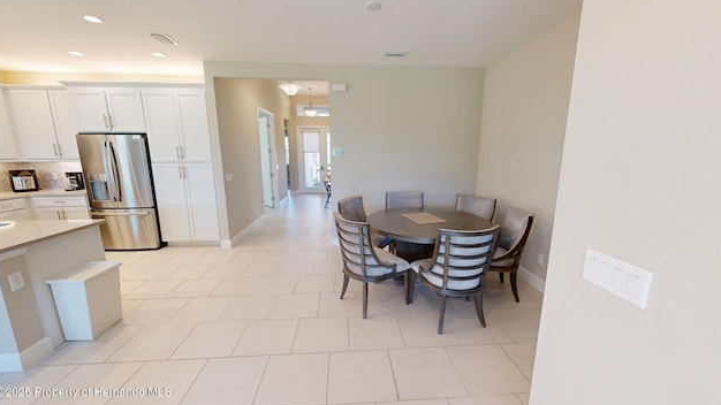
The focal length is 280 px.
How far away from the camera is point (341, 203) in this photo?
3074 mm

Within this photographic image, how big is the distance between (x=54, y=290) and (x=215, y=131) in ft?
8.21

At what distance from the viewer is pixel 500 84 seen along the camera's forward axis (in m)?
3.65

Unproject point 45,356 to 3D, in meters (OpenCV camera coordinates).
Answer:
(-2.24, 1.09, 2.02)

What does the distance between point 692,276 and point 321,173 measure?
29.4ft

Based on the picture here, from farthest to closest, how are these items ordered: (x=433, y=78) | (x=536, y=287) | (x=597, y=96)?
1. (x=433, y=78)
2. (x=536, y=287)
3. (x=597, y=96)

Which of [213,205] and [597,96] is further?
[213,205]

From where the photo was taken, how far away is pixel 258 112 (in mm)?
5685

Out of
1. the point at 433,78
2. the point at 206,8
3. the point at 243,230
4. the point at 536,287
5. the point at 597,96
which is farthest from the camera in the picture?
the point at 243,230

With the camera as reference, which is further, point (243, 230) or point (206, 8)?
point (243, 230)

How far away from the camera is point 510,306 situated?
266 cm

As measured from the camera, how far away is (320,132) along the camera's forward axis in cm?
902

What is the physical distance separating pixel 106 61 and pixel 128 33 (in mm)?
1462

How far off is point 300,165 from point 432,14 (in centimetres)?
717

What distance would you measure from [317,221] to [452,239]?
4.13 m

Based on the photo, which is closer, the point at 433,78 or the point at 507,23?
the point at 507,23

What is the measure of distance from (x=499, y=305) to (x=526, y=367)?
80 centimetres

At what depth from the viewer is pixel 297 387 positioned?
69.3 inches

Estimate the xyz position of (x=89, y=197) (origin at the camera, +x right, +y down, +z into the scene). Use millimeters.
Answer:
(-3803, -73, 3984)

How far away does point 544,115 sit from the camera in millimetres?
2857

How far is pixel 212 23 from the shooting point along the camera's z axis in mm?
2665

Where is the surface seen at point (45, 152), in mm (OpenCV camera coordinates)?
(-4480, -713, 4049)

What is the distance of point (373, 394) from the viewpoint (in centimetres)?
170
